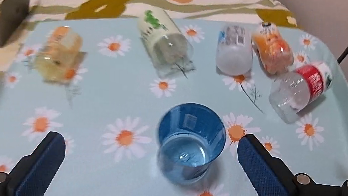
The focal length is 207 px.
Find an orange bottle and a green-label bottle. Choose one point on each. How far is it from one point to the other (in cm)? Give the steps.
Orange bottle: at (270, 48), depth: about 30.3 cm
Green-label bottle: at (163, 41), depth: about 30.4 cm
Offset across the image: about 18.1 cm
Depth offset = 30.4 - 30.3 = 0.1 cm
Straight-line distance = sqrt(offset across the image^2 + depth offset^2) = sqrt(18.1^2 + 0.1^2) = 18.1 cm
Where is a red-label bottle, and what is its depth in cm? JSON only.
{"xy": [301, 86], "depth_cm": 24.8}
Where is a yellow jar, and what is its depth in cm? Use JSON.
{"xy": [58, 53], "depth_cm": 29.9}
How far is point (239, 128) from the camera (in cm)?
26.7
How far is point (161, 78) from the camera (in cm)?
32.8
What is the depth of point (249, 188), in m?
0.21
